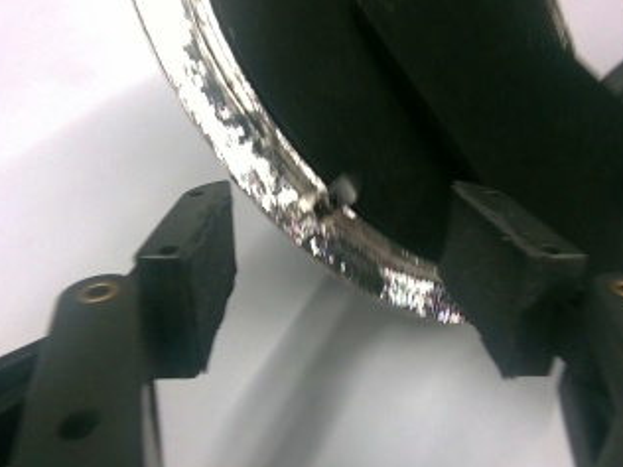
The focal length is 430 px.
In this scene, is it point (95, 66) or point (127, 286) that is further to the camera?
point (95, 66)

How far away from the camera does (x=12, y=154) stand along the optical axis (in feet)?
0.54

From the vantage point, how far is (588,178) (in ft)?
0.41

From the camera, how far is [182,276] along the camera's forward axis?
75 mm

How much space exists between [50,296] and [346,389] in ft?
0.32

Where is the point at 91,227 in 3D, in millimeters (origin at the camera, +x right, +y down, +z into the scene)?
(-77, -2, 150)

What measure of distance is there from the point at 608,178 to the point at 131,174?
0.533 ft

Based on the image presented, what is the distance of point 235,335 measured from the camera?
0.440 feet

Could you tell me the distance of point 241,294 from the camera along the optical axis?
0.14 meters

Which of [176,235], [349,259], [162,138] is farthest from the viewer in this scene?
[162,138]

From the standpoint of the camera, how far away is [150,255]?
7.5 cm

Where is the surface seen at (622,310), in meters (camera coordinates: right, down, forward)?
(0.047, 0.012, 0.064)

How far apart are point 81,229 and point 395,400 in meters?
0.12

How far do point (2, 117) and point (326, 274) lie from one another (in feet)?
0.48

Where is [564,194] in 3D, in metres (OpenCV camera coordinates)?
(0.074, -0.011, 0.123)

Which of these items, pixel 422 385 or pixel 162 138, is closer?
pixel 422 385

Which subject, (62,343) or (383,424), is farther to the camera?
(383,424)

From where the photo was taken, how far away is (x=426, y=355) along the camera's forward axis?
13.8 centimetres

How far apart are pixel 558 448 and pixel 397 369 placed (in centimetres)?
5.2

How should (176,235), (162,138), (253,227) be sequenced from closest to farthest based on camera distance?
(176,235) → (253,227) → (162,138)

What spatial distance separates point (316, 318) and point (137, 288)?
0.251 ft

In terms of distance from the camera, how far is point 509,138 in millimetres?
123

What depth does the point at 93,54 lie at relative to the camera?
207 millimetres
